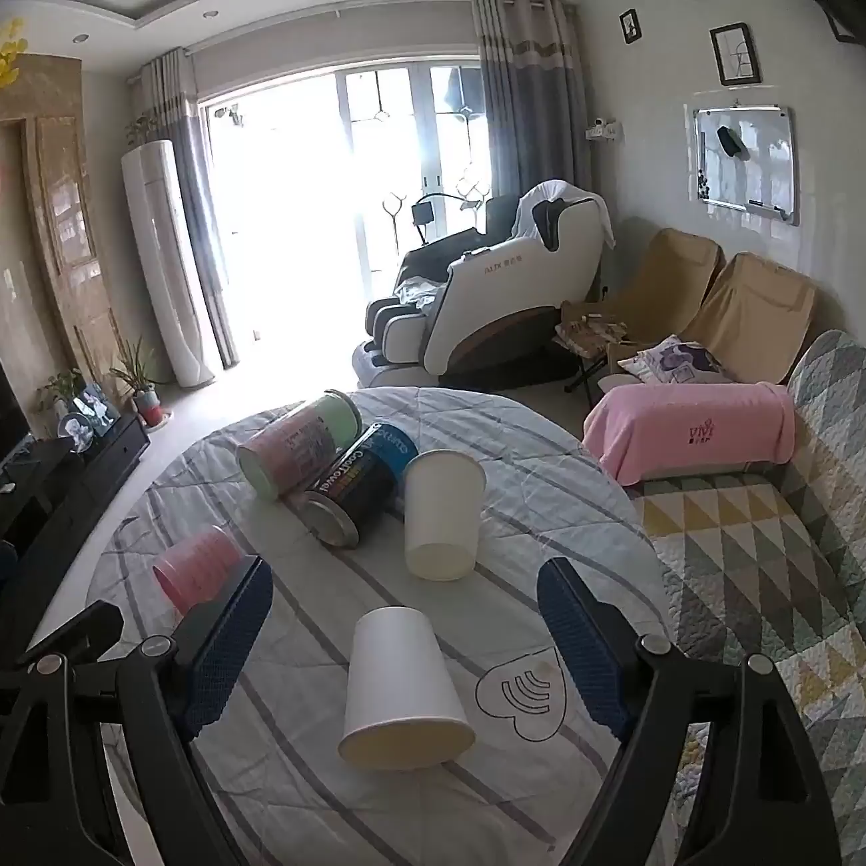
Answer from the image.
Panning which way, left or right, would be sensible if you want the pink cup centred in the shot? left
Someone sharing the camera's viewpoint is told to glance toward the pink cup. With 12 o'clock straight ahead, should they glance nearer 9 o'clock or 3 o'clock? 9 o'clock
